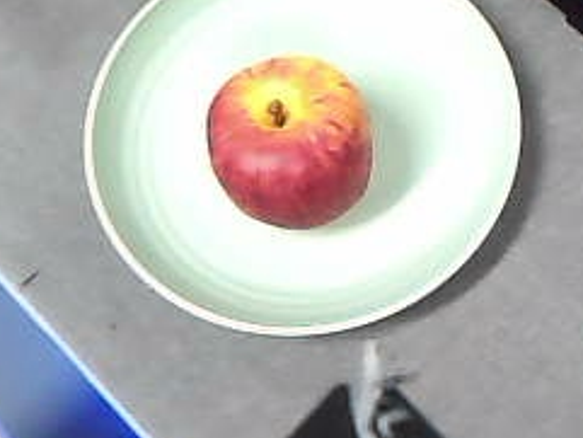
Is this statement true or false: the apple is smaller than the green plate near (344, 1) in real life? -> true
Would it be wrong to call the apple the larger one compared with the green plate near (344, 1)? -> yes
